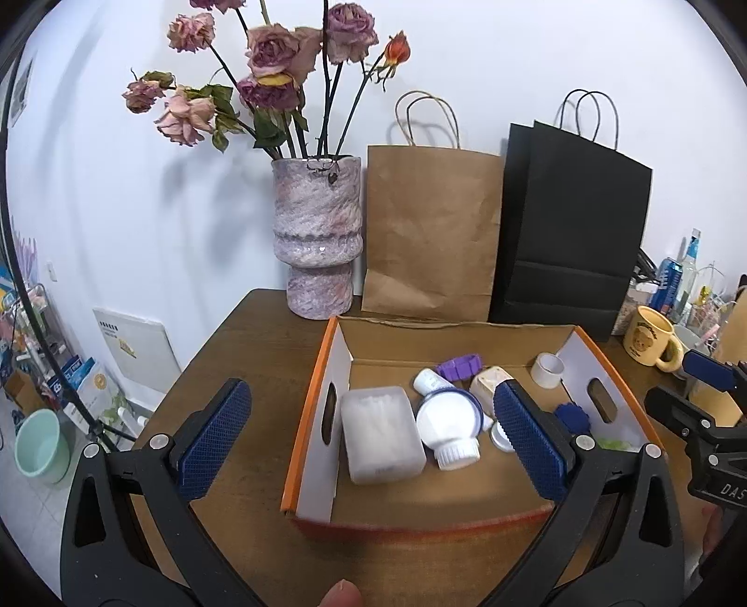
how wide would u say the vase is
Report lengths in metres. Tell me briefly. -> Best guess: 0.125 m.
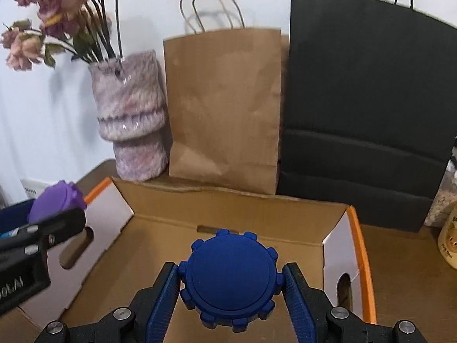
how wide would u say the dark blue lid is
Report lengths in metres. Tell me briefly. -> Best guess: 0.049 m.
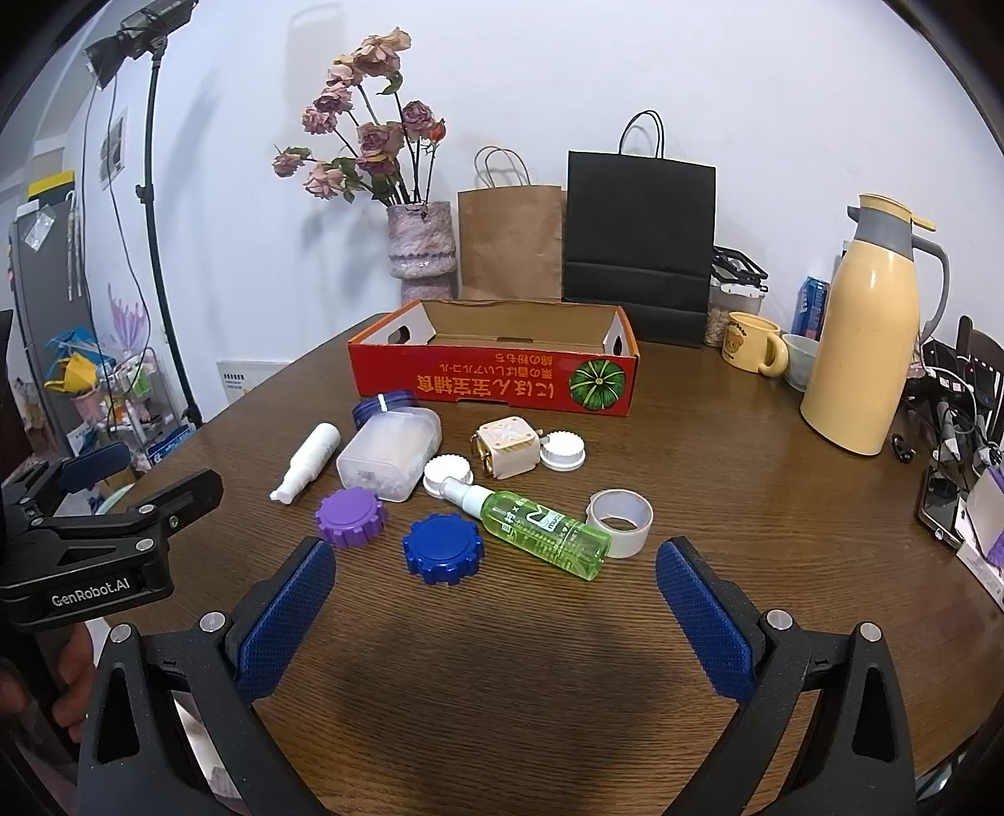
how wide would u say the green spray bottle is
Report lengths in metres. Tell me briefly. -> Best guess: 0.031 m.
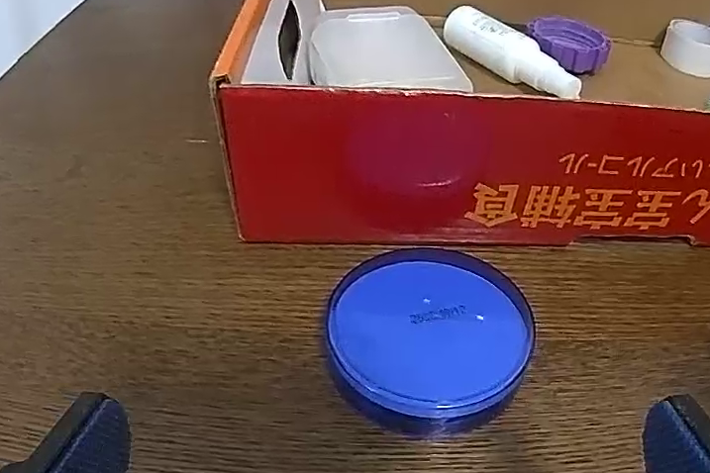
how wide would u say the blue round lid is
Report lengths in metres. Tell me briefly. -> Best guess: 0.065 m.
